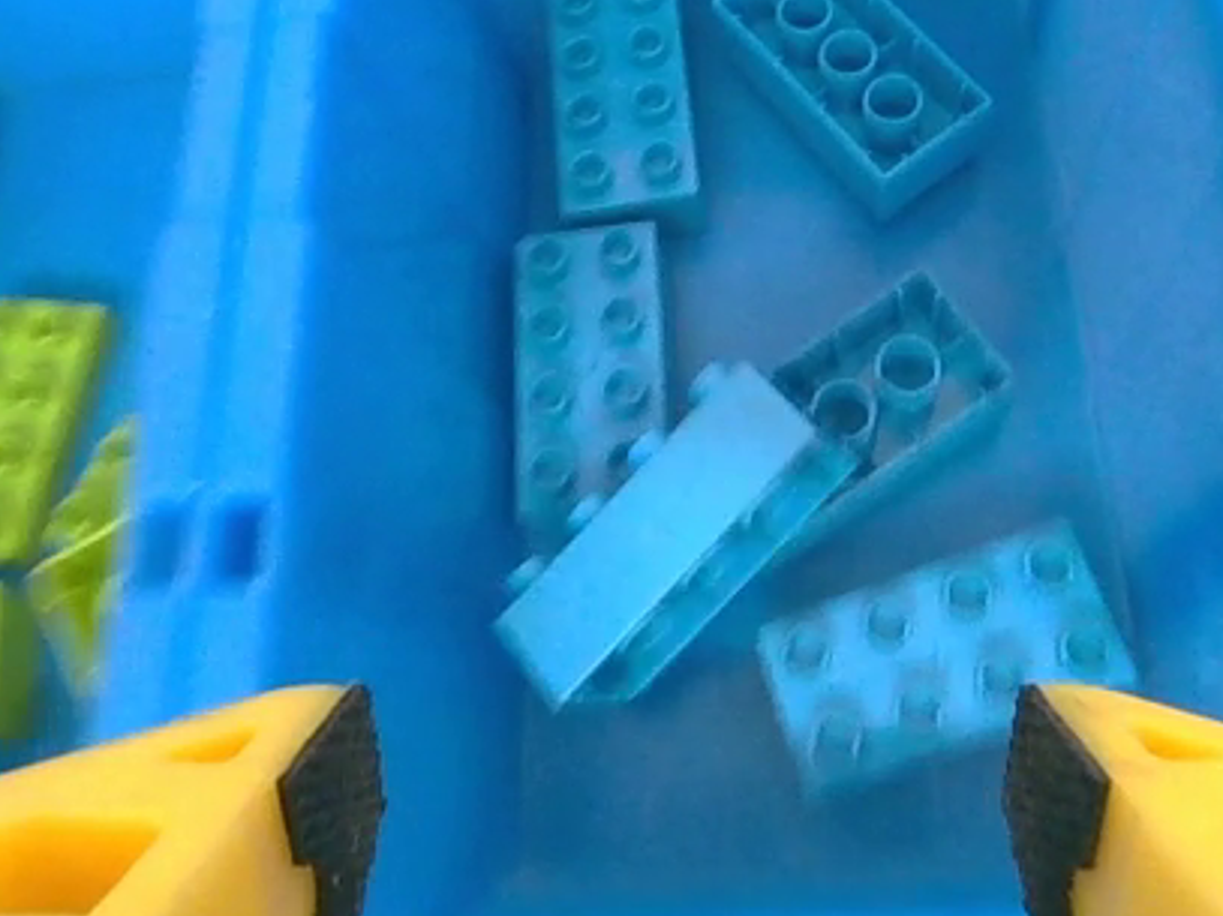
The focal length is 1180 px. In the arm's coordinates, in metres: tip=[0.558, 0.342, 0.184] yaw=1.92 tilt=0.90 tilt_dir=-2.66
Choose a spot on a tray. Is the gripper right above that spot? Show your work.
Tray: at (259, 187)
Where the gripper would land: (818, 795)
Gap right in the image ~ -0.071 m
Gap up in the image ~ 0.080 m
Image right, in the arm's axes = (cos(yaw), sin(yaw)) = (cos(1.92), sin(1.92)) = (-0.342, 0.940)
Image up, in the arm's axes = (-sin(yaw), cos(yaw)) = (-0.940, -0.342)
Move = gap right * image right + gap up * image up = -0.071 * (-0.342, 0.940) + 0.080 * (-0.940, -0.342) = (-0.051, -0.094) m
Target = tip + move = (0.558, 0.342) + (-0.051, -0.094) = (0.507, 0.248) m
Length of the move = sqrt((-0.051)**2 + (-0.094)**2) = 0.107 m
Lined up (within 0.02 m)? 0.107 >= 0.02, so no
